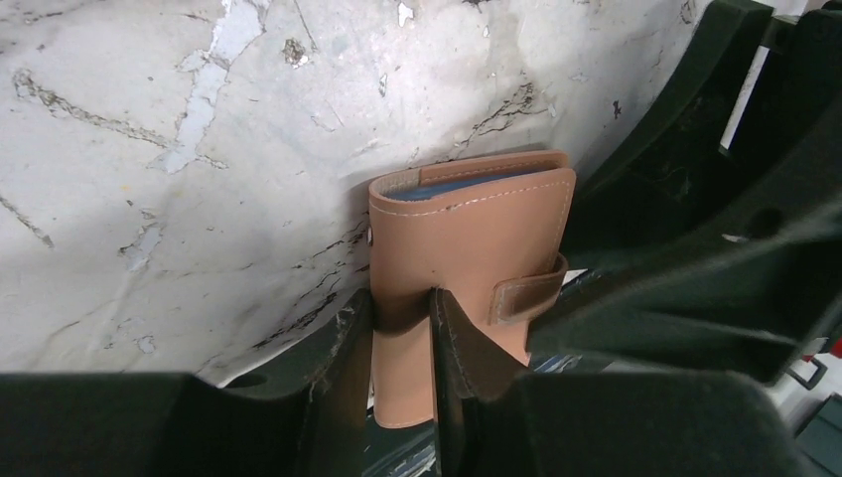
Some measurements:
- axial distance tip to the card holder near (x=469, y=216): 0.4 inches
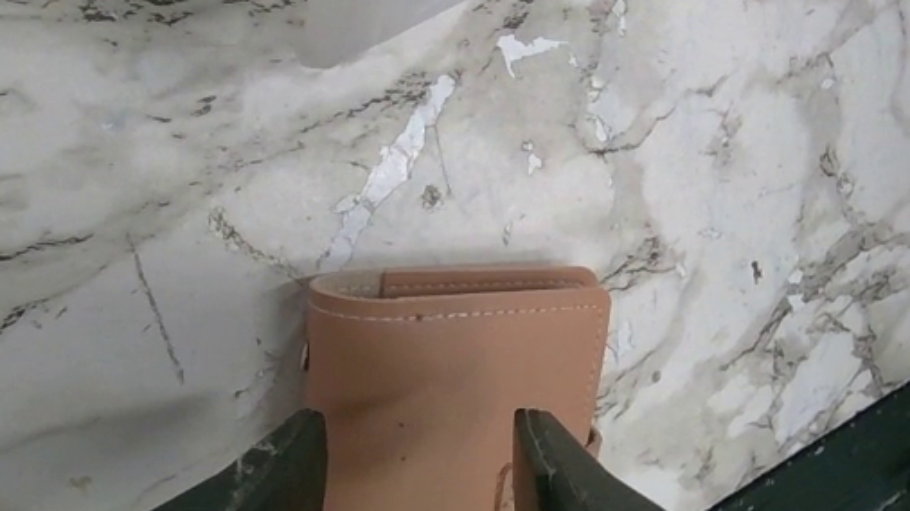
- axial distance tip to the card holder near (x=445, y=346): 0.8 inches
